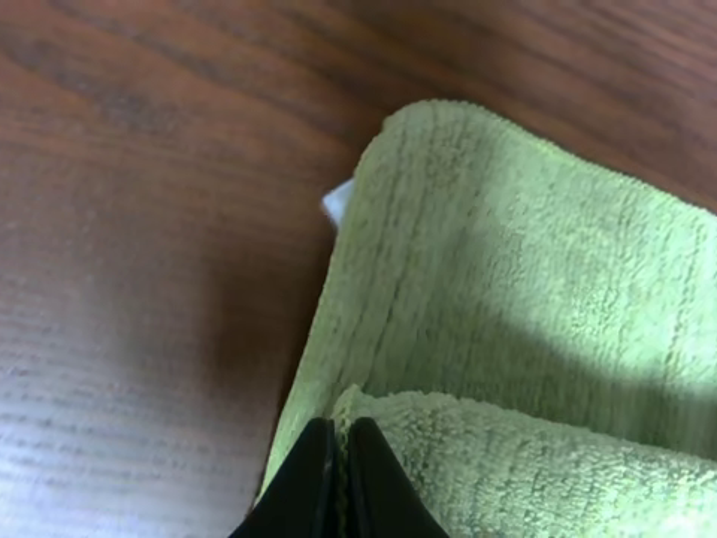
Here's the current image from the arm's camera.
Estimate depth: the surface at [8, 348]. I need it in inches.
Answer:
4.6 in.
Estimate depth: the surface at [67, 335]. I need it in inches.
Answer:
4.8 in.
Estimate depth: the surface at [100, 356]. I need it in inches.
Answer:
4.9 in.
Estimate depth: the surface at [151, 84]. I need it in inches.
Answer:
5.1 in.
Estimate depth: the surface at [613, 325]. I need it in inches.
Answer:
6.6 in.
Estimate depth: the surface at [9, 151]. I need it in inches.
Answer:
4.6 in.
